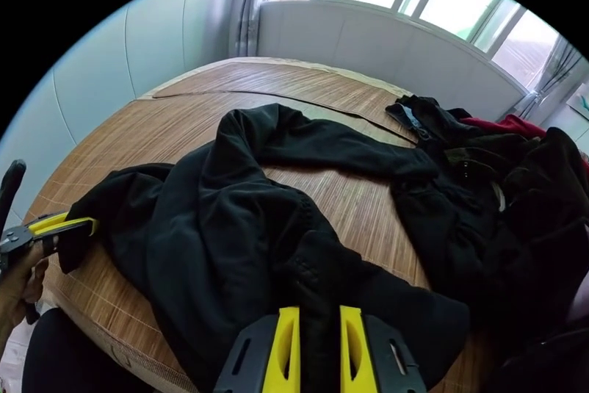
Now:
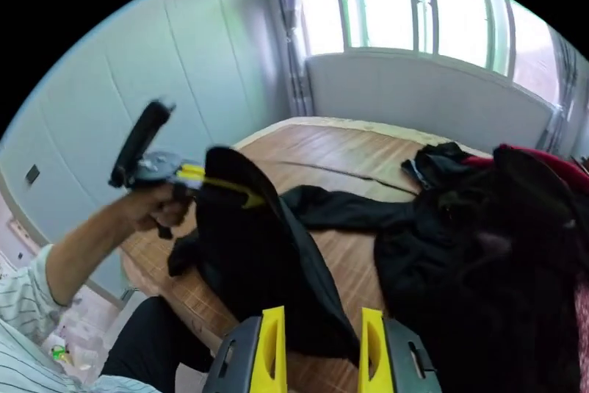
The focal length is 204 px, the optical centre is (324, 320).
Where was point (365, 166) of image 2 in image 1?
[343, 103]
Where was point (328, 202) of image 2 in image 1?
[314, 133]
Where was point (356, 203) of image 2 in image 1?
[354, 139]
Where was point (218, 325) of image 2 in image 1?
[159, 352]
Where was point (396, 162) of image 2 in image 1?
[378, 106]
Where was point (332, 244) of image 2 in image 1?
[336, 190]
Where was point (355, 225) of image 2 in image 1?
[362, 166]
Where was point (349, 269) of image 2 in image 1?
[372, 229]
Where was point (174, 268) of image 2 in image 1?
[67, 254]
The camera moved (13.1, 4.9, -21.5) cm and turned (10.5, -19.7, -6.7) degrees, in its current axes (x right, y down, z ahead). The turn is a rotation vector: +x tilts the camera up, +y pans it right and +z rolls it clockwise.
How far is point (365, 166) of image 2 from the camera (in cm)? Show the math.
Same point in image 1: (343, 103)
Lens distortion: too large to triangulate
Estimated depth ≈ 70.2 cm
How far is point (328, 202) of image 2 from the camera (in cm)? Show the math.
Same point in image 1: (314, 133)
Lens distortion: too large to triangulate
Estimated depth ≈ 58.1 cm
